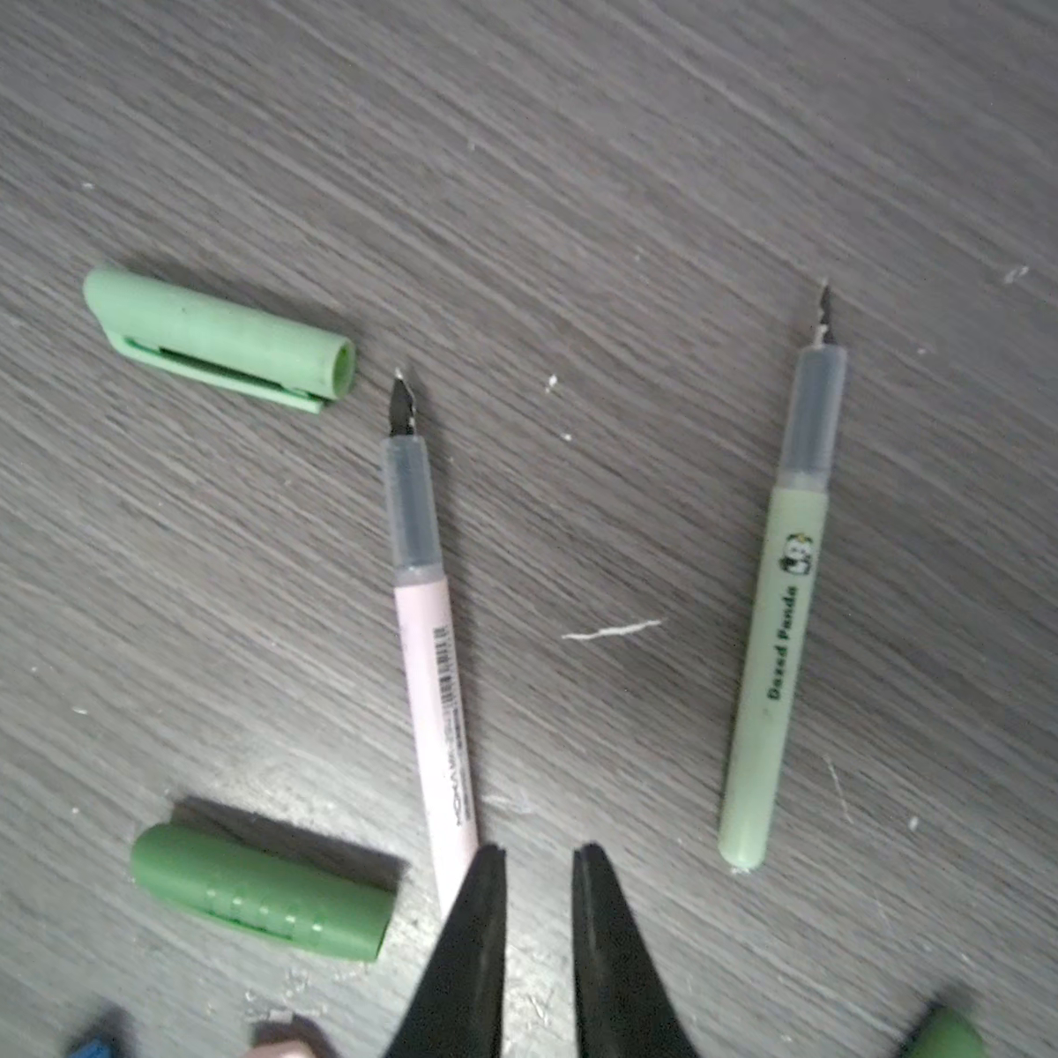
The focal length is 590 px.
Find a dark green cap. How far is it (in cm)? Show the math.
Position in the image: (220, 879)
Opposite edges: (130, 852), (384, 932)
Apparent size = sqrt((384 - 130)^2 + (932 - 852)^2) = 266 px
Real size: about 5.8 cm
Depth = focal length * real size / apparent size = 590 * 5.8 / 266 = 12.9 cm
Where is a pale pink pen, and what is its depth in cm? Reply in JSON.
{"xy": [420, 578], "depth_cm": 13.0}
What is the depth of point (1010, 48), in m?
0.140
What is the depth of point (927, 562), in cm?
14.1
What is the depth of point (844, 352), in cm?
13.0
